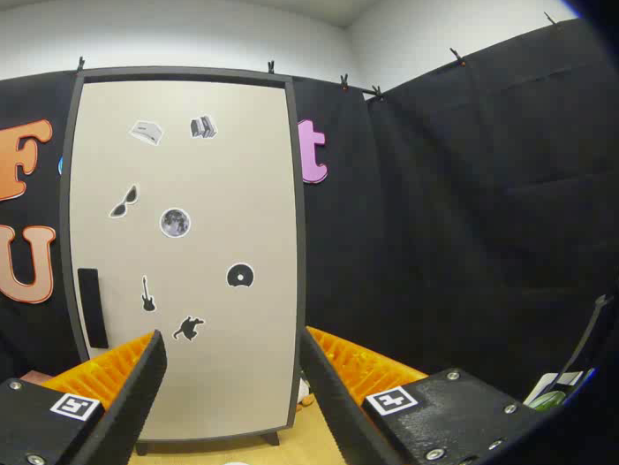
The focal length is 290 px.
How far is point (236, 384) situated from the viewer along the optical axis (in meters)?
0.414

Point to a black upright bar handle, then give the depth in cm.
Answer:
(91, 307), 29.2 cm

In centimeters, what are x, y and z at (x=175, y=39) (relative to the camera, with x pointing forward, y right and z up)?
(126.9, -73.8, 138.4)

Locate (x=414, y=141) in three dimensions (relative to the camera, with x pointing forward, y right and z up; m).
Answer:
(1.152, 0.478, 0.428)

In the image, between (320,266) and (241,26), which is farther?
(241,26)

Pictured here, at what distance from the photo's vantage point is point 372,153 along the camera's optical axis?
1.306 meters

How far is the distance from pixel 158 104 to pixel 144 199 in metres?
0.175

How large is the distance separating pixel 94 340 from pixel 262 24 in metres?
2.365

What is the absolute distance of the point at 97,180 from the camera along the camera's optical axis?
12.50 inches

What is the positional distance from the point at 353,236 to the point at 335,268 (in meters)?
0.172

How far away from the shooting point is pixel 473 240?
94.2 centimetres

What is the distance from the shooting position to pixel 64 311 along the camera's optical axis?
0.645 metres

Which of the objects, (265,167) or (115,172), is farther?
(265,167)

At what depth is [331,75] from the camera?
1894mm

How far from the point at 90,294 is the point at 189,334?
0.159 m

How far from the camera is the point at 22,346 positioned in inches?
21.48

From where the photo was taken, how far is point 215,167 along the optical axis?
0.400 m

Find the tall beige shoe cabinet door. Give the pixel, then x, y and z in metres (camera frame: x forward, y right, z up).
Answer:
(185, 256), at (0.377, -0.170, -0.041)

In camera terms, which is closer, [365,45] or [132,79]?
[132,79]
